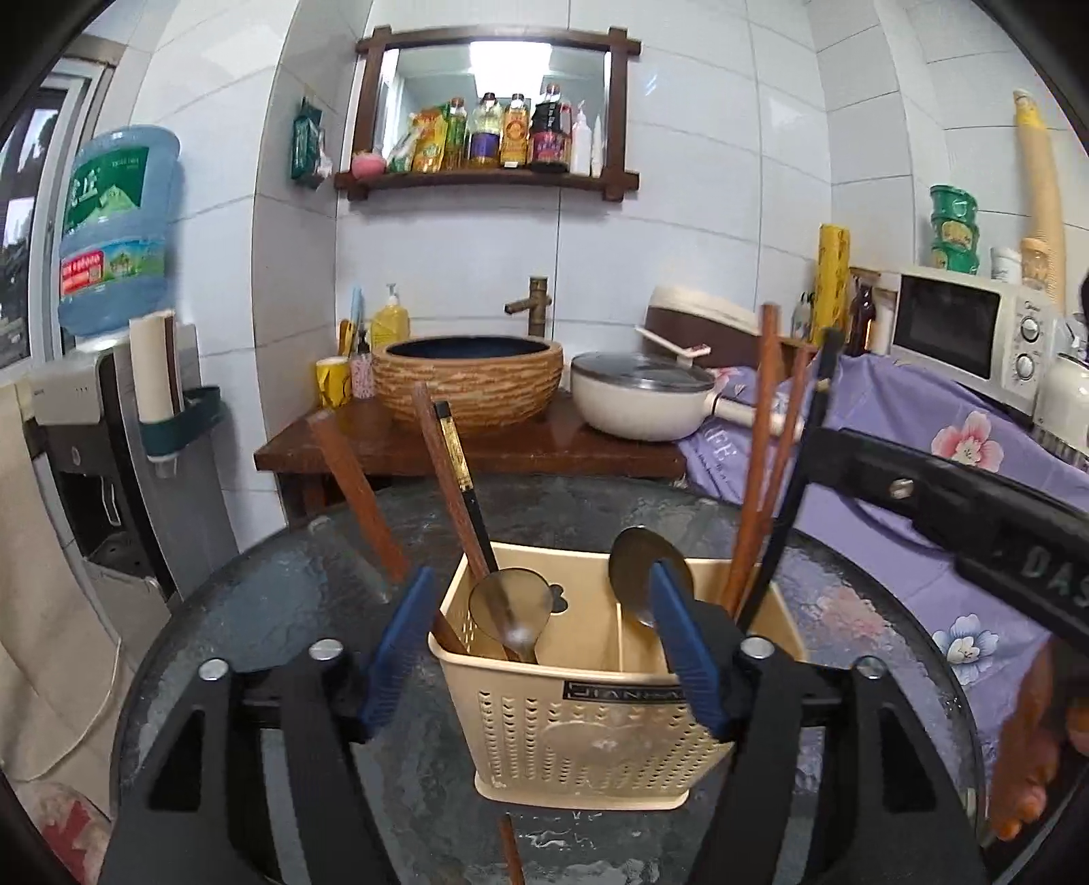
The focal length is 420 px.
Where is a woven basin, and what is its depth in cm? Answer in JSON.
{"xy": [493, 379], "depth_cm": 68.1}
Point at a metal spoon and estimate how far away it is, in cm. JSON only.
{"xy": [512, 600], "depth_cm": 16.5}
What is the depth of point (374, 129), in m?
0.786
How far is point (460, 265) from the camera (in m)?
0.984
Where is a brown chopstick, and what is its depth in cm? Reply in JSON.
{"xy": [342, 462], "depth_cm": 10.7}
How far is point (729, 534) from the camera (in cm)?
49.3
